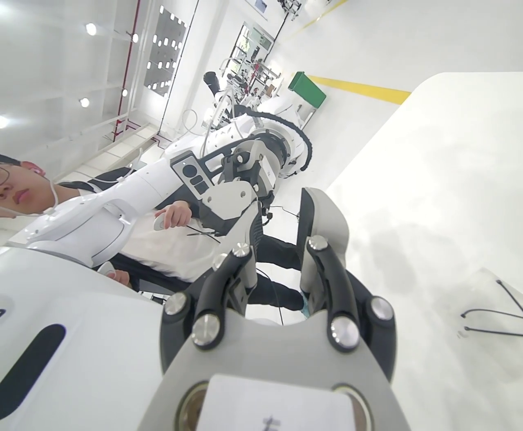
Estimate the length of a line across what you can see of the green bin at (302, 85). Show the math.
True size: about 50.9 cm
Edges: (293, 78), (323, 100)
Size in pixels = sqrt((323 - 293)^2 + (100 - 78)^2) = 37 px
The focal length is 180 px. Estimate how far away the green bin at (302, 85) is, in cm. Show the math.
Depth = focal length * true size / size in pixels = 180 * 50.9 / 37 = 247.6 cm
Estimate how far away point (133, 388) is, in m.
0.213
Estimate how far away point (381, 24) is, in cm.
209.2
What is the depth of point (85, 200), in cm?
36.5
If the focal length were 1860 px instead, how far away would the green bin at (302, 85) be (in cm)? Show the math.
Depth = focal length * true size / size in pixels = 1860 * 50.9 / 37 = 2558.8 cm
